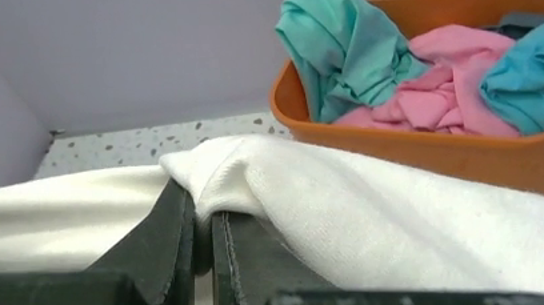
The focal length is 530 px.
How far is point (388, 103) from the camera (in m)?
0.739
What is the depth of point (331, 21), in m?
0.762
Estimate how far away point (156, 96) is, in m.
1.073
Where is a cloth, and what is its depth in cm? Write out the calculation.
Location: (351, 56)
Opposite edges: (293, 63), (394, 24)
Span in the image = √((394 - 293)² + (63 - 24)²) = 108 px
Actual span ≈ 16.1 cm
Distance = focal length · actual span / span in the image = 530 · 16.1 / 108 = 79.0 cm
